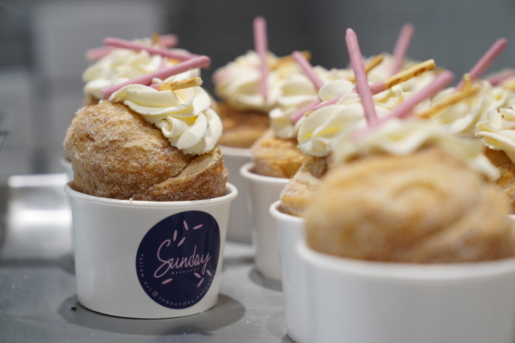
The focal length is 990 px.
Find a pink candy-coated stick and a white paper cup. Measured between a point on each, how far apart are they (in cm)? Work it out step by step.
Pink candy-coated stick: at (158, 74), depth ≈ 57.0 cm
White paper cup: at (149, 254), depth ≈ 54.1 cm
Gap in the image plane ≈ 10.1 cm
Depth gap = 57.0 - 54.1 = 2.9 cm
Distance = √(gap in the image plane² + depth gap²) = √(10.1² + 2.9²) = 10.5 cm
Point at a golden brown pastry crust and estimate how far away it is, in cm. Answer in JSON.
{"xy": [135, 159], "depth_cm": 54.0}
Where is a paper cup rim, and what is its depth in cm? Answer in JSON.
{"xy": [149, 204], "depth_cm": 53.3}
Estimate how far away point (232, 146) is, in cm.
72.4
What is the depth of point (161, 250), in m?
0.542
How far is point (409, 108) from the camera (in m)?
0.465
